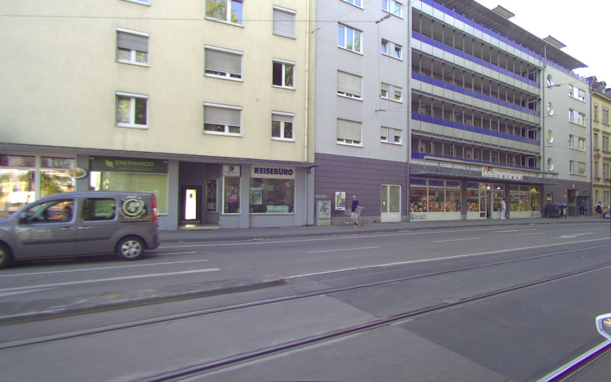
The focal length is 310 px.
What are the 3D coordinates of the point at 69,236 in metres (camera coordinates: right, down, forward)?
(-5.74, 0.99, 7.54)

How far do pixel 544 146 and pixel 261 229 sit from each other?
32365 millimetres

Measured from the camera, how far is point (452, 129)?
79.7ft

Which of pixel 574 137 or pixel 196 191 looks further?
pixel 574 137

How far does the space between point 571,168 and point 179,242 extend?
42.4 m

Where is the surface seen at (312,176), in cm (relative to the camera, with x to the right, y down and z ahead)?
(28, -93, 1755)

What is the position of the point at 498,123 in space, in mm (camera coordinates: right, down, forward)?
(18991, -6695, 31145)

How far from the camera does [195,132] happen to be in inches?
593

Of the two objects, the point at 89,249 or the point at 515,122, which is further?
the point at 515,122

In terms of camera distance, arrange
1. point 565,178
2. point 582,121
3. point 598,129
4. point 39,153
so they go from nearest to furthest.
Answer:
point 39,153 < point 565,178 < point 582,121 < point 598,129

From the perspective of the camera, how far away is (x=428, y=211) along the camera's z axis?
22820 millimetres

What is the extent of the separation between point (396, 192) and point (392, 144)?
3.12 metres

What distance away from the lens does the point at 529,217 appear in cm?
2611

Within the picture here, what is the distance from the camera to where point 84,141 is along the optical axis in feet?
43.6

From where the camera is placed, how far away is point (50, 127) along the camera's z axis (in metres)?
12.8

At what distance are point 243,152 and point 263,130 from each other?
1543mm

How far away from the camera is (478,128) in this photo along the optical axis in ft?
85.9

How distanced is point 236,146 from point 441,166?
15626mm

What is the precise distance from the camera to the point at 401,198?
2124 centimetres

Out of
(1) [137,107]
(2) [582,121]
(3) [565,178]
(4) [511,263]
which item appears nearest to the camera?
(4) [511,263]

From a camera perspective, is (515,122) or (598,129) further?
(598,129)

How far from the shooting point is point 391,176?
20.7m

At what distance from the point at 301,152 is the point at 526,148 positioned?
25.6m
